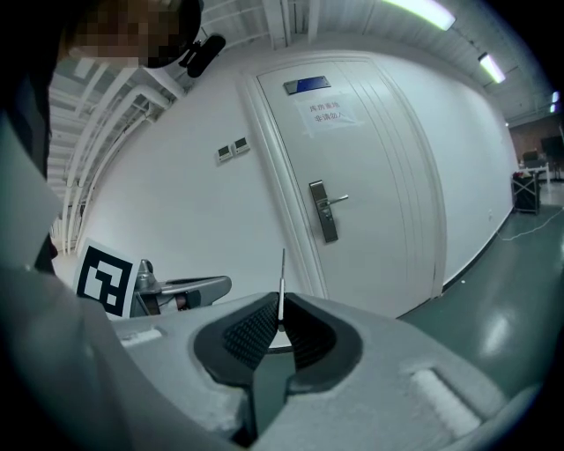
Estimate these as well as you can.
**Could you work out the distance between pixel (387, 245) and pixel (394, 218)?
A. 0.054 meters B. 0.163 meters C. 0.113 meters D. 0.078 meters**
B.

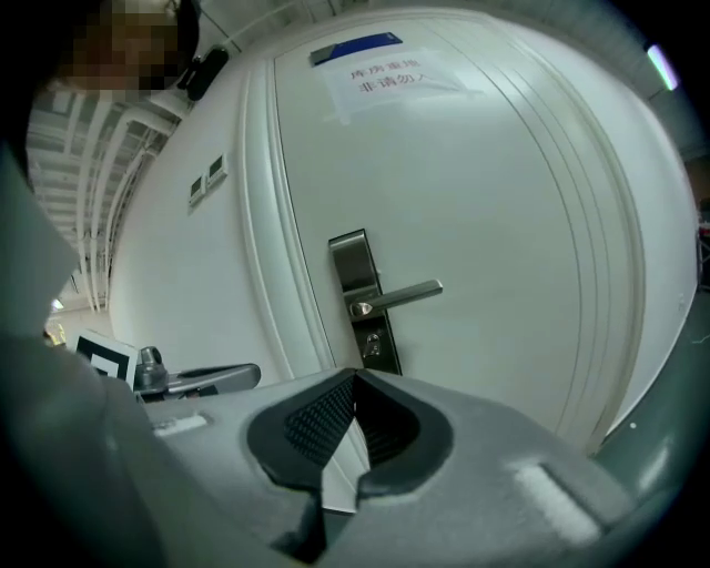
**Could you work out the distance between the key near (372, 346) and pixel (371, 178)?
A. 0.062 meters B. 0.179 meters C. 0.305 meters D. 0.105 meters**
C.

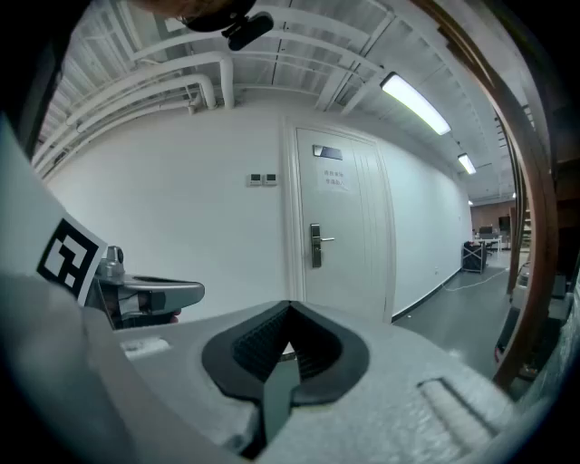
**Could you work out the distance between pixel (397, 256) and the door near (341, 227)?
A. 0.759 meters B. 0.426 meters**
A.

